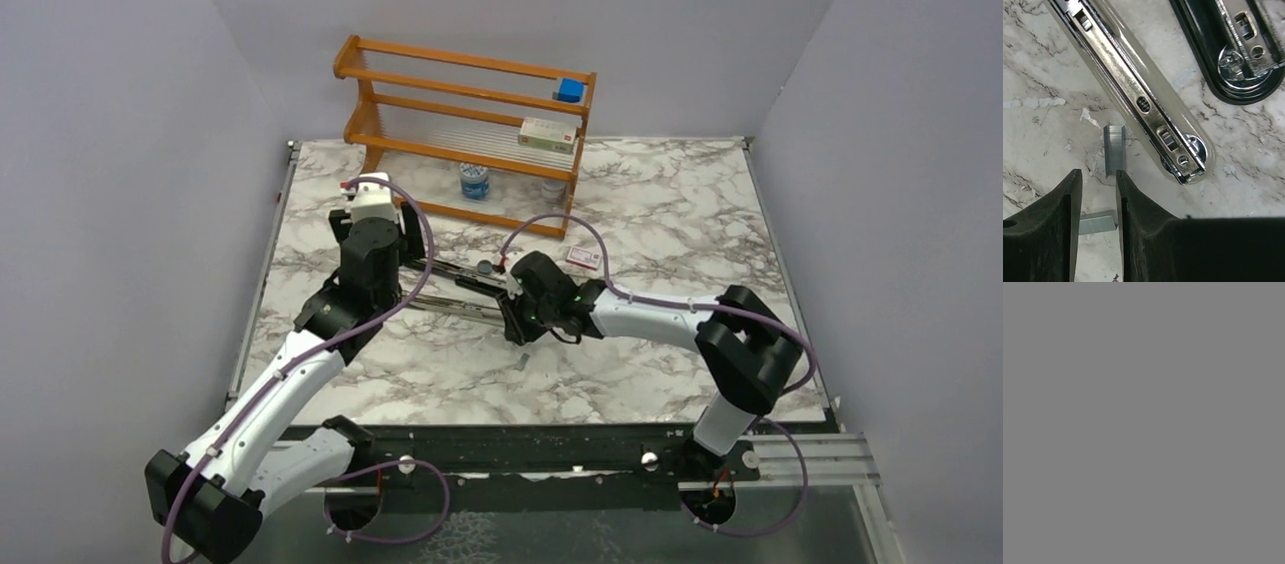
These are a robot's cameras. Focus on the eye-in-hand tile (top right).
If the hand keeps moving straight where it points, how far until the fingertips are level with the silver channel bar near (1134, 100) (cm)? about 2.5 centimetres
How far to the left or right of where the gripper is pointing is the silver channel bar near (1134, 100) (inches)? right: 0.8 inches
